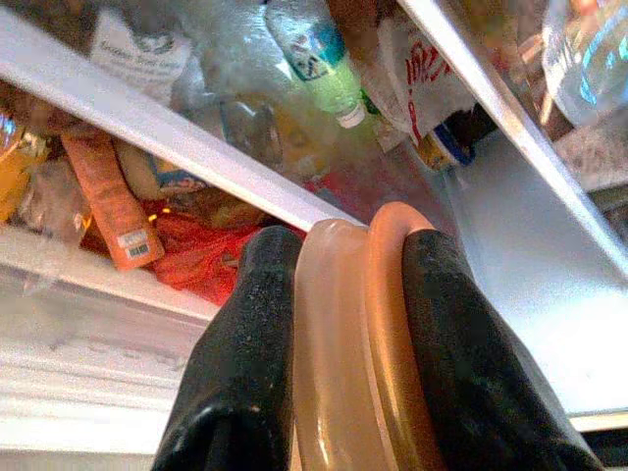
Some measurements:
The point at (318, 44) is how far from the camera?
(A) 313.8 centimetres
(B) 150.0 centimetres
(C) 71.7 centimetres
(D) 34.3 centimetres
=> (D)
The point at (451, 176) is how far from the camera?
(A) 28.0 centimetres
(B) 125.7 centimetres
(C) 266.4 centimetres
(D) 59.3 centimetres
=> (D)
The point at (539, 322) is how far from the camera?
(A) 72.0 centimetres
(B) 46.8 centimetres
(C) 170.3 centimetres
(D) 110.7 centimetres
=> (B)
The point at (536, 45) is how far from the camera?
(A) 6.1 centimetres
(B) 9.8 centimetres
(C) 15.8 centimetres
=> (C)
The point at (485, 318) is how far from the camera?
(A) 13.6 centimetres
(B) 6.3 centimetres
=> (B)
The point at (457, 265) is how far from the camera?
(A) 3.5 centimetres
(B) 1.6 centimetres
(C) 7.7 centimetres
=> (C)
